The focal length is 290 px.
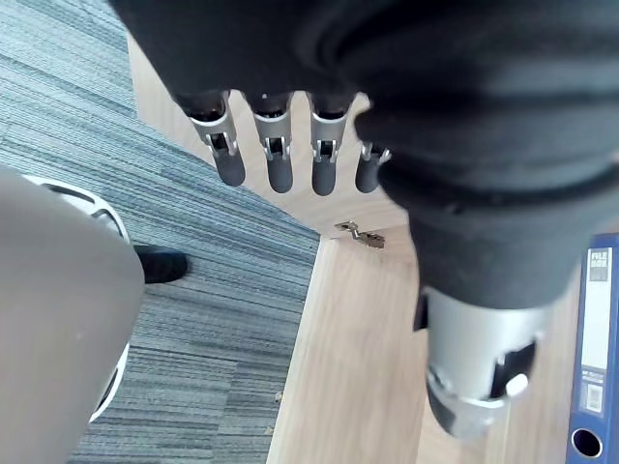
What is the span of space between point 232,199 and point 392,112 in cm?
60.0

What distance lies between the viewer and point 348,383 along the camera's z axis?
62.5cm

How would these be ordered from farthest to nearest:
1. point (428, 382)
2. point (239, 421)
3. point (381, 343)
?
point (381, 343) → point (239, 421) → point (428, 382)

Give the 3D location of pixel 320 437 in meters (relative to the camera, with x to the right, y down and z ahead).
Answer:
(0.004, 0.394, 0.588)

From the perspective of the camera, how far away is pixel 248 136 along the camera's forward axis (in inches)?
15.51

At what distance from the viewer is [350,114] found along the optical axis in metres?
0.274

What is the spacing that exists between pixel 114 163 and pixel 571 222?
25.26 inches

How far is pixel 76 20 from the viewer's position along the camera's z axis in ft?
1.698

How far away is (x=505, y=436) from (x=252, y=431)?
19.51 inches

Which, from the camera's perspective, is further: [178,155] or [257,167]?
[178,155]

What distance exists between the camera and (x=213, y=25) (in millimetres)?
53

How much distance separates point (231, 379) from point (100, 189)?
0.425 metres

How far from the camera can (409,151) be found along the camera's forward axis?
0.168 feet

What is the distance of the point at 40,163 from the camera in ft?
1.570

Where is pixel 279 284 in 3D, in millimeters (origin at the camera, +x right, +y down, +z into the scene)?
(-87, 98, 645)

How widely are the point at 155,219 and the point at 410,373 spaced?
64.6 centimetres

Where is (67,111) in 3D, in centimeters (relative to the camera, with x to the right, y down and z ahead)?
(-42.9, -22.0, 50.1)

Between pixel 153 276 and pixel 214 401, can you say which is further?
pixel 214 401

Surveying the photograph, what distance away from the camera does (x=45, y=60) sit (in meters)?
0.492

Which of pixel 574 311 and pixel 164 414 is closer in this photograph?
pixel 574 311

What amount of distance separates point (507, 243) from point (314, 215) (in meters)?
0.515

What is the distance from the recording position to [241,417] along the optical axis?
58.6cm

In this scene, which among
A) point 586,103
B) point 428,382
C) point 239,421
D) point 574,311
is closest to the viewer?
point 586,103
